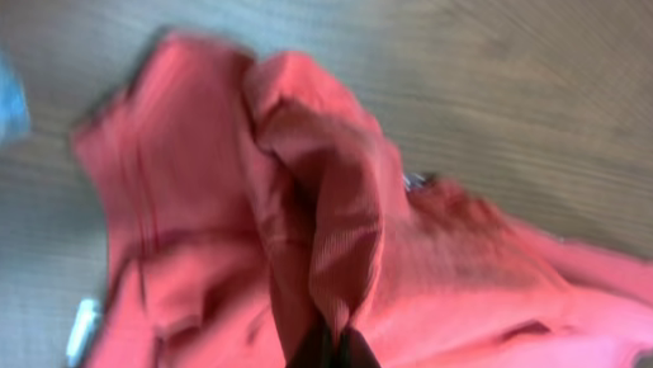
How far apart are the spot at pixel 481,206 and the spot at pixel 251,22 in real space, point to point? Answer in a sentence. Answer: That's roughly 19.9 centimeters.
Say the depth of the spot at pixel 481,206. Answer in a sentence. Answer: It's 29.4 centimeters away.
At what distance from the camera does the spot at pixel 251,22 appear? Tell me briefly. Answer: 19.3 centimeters or so.
